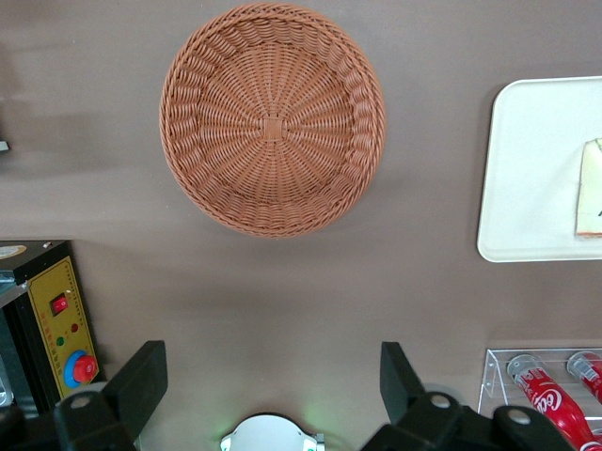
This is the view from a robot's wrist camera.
Give a pixel on any tray, and its distance along the optical axis in cm. If it isn't there, say null.
column 527, row 169, 53cm
Compute the depth of the spot at pixel column 329, row 265 in camera coordinates. In cm, please. Round it.
59cm.
Guess how far the yellow panel is from the lens. In cm, please. Round it. If it isn't there, say null.
57cm.
Has the basket near column 272, row 141 got more than 20cm of space between it and the camera? Write 1 for yes and 0 for no. If it isn't there, say null.
1
Camera distance of the spot at pixel column 480, row 53 (cm)? Round it.
48cm.
